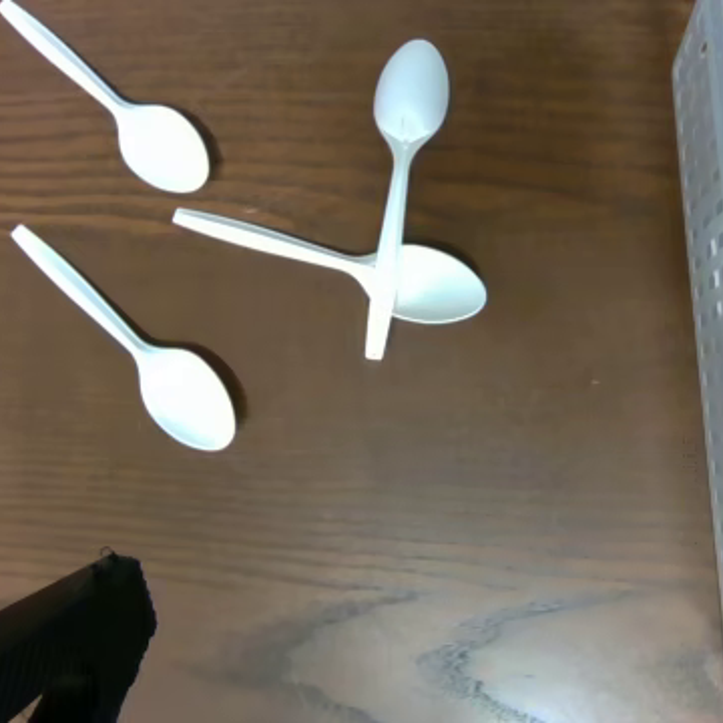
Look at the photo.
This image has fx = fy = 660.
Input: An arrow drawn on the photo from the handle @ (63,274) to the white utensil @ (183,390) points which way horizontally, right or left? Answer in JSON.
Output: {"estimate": "right"}
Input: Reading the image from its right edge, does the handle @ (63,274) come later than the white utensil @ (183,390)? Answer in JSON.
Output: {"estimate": "yes"}
